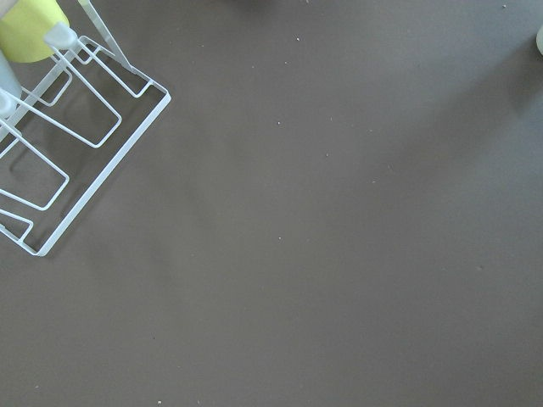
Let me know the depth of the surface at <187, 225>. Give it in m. around 0.425 meters
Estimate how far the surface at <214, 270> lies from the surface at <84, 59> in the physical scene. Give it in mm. around 295 millimeters
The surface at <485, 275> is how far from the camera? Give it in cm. around 41.5 centimeters
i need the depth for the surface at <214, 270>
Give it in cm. around 41.5 centimeters
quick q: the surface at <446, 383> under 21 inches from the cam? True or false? true
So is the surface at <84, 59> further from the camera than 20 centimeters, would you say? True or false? true
